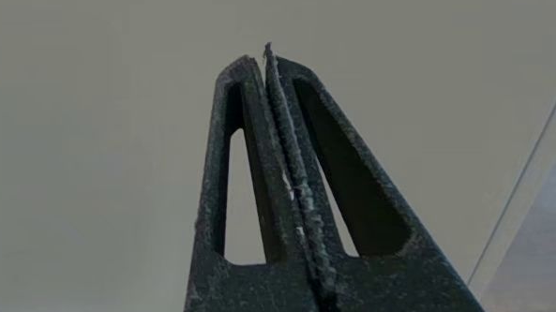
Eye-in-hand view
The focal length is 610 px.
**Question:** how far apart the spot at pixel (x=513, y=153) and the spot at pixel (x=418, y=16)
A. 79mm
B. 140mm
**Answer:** B

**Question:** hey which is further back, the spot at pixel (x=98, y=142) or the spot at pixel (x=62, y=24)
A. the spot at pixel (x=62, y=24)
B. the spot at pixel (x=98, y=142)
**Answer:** B

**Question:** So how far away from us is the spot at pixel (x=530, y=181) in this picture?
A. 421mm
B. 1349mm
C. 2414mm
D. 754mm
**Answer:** A

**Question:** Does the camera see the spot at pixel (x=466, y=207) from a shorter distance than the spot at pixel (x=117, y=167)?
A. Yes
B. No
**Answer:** B

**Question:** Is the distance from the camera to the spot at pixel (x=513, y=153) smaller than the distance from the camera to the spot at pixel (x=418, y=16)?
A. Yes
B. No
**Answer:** B

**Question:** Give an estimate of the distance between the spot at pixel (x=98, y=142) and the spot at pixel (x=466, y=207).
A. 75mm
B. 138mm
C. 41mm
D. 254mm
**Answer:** D

